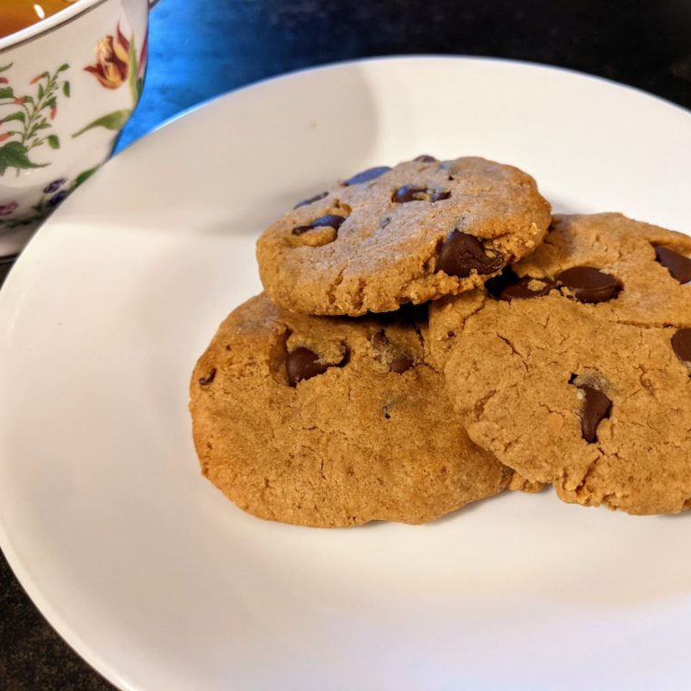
how long the chocolate chip seen at (588, 283) is? In mm, please. Answer in JSON.

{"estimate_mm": 12}

camera to the chocolate chip seen at (588, 283) distance pls
In mm, please. Answer in JSON.

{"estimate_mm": 210}

I'm wondering how far the chocolate chip cookie seen at (617, 372) is from the stack of cookies seen at (485, 358). In mm, please. Answer in JSON.

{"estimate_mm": 25}

